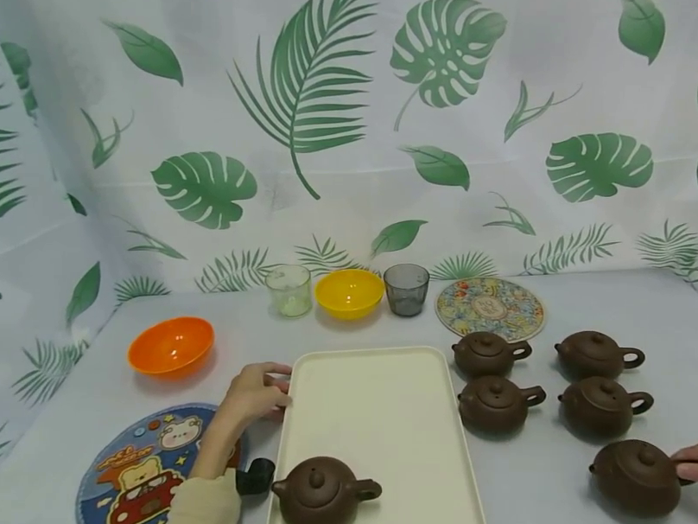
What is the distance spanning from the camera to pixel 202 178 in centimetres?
62.3

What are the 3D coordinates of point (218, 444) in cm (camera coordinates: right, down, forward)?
(-12.8, 19.9, 42.5)

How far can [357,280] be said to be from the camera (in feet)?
2.268

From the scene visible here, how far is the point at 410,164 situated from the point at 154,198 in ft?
1.267

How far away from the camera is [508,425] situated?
18.92 inches

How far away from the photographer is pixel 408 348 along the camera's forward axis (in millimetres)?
610

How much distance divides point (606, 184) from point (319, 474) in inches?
22.83

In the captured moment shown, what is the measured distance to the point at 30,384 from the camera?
57.0 cm

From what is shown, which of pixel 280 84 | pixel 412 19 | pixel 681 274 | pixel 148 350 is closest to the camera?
pixel 412 19

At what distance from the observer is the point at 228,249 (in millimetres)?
721

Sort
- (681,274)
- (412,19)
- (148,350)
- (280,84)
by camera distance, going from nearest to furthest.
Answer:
(412,19) < (280,84) < (148,350) < (681,274)

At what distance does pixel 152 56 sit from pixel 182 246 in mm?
322

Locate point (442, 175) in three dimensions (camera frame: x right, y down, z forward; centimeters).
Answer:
(13.7, -14.1, 60.2)

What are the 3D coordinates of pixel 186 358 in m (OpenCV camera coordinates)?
(-0.232, 0.154, 0.622)

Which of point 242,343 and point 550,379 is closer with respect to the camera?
point 550,379

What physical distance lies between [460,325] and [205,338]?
1.267 feet

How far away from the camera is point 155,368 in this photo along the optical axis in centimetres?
61.7

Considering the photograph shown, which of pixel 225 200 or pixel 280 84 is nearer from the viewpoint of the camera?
pixel 280 84

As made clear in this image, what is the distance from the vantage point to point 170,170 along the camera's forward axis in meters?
0.612

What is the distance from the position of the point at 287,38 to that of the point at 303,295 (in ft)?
1.292

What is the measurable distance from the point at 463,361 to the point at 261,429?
276 mm

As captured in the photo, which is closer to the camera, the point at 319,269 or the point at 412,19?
the point at 412,19

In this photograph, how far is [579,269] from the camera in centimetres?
73.9
